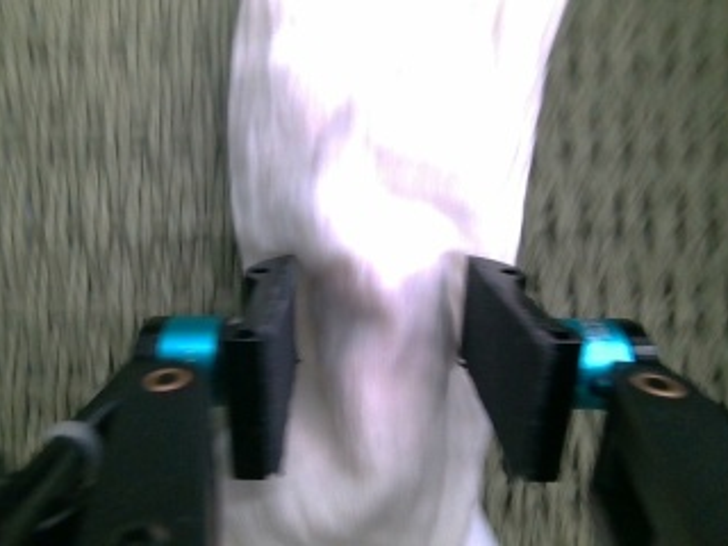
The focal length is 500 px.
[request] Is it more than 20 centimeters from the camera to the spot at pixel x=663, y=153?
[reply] No
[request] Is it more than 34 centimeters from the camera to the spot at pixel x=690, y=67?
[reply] No
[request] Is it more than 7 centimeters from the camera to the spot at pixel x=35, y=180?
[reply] Yes
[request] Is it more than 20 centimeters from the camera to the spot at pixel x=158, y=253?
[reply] No
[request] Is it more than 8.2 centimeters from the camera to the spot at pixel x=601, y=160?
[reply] Yes
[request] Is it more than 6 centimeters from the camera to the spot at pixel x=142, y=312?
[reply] Yes
